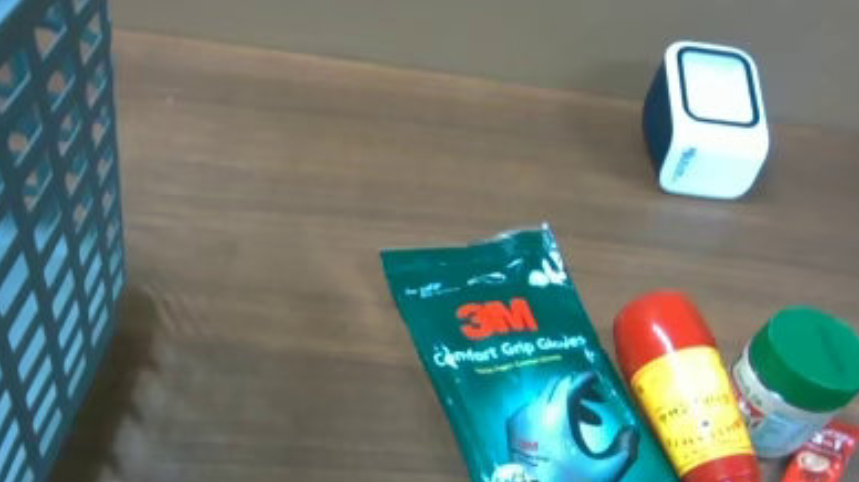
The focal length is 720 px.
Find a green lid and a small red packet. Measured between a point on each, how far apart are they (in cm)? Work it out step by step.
Green lid: pixel (811, 359), depth ≈ 42.5 cm
Small red packet: pixel (818, 465), depth ≈ 46.3 cm
Gap across the image ≈ 7.4 cm
Depth gap = 46.3 - 42.5 = 3.8 cm
Straight-line distance = sqrt(gap across the image^2 + depth gap^2) = sqrt(7.4^2 + 3.8^2) = 8.3 cm
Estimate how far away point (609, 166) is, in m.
0.66
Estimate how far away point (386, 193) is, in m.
0.60
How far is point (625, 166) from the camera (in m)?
0.67
